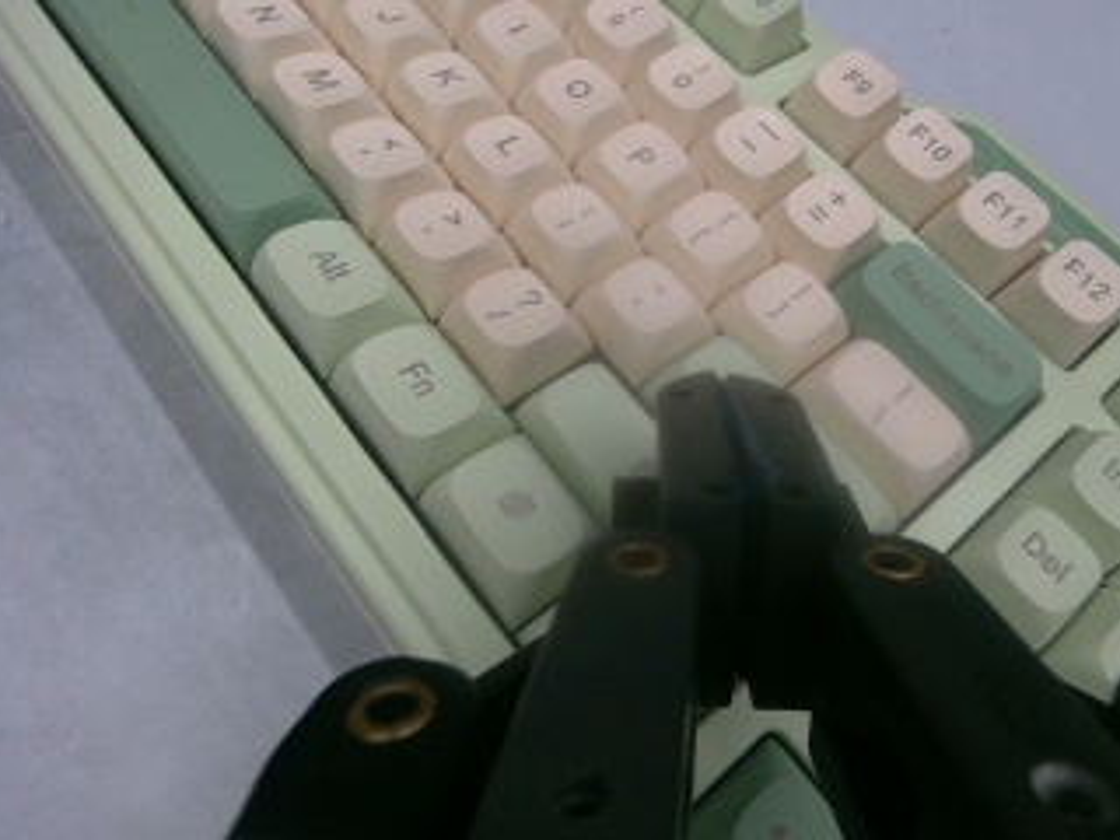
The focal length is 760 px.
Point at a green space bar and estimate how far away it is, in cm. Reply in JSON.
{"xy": [253, 194], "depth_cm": 11.7}
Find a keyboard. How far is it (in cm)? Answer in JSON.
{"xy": [474, 211], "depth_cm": 12.3}
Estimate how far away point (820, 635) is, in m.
0.07
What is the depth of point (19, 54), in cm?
13.1
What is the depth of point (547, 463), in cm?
10.8
